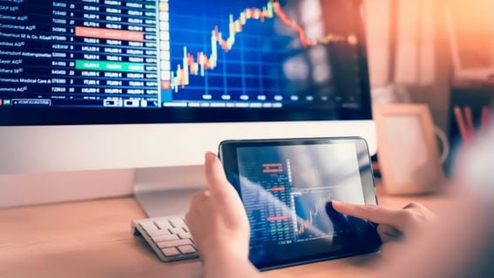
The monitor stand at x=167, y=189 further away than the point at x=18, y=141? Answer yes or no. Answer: yes
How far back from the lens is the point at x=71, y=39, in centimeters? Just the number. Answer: 68.4
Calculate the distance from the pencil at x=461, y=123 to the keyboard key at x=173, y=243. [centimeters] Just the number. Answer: 82.6
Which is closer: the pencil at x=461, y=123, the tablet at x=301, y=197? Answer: tablet
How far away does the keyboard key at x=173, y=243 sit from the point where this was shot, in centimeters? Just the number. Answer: 62.1
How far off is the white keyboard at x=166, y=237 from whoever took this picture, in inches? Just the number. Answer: 24.9
